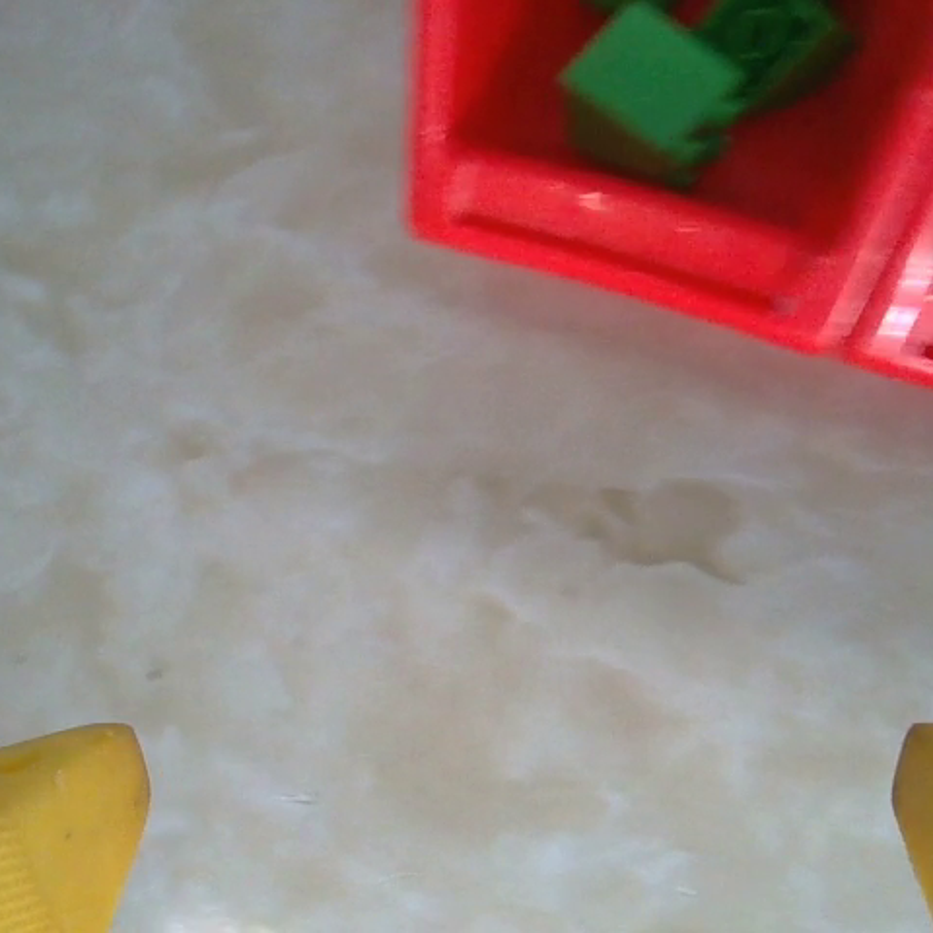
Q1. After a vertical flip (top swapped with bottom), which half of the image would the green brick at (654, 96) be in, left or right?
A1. right

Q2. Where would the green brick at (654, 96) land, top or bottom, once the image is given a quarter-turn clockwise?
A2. bottom

